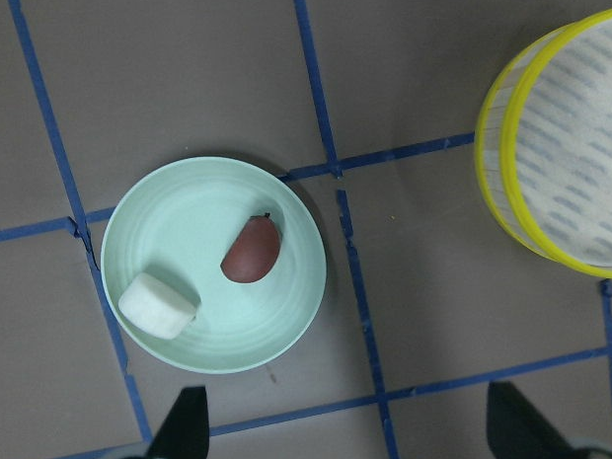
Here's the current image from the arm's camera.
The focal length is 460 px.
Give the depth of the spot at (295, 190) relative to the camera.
Roughly 43.1cm from the viewpoint.
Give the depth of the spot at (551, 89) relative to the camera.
Roughly 38.5cm from the viewpoint.
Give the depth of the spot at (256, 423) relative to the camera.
Roughly 47.0cm from the viewpoint.
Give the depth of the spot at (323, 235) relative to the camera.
Roughly 43.9cm from the viewpoint.
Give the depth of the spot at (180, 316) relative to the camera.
Roughly 40.9cm from the viewpoint.
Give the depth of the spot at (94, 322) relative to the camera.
Roughly 44.6cm from the viewpoint.
